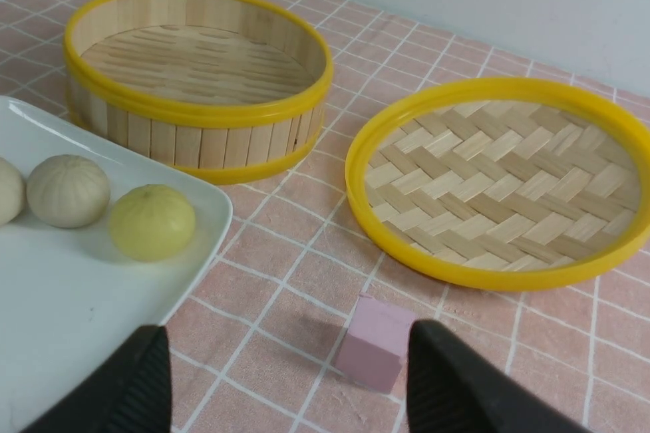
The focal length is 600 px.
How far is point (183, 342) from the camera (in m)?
0.352
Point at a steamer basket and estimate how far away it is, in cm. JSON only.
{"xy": [201, 71], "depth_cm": 55.1}
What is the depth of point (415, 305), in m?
0.399
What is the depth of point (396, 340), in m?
0.330
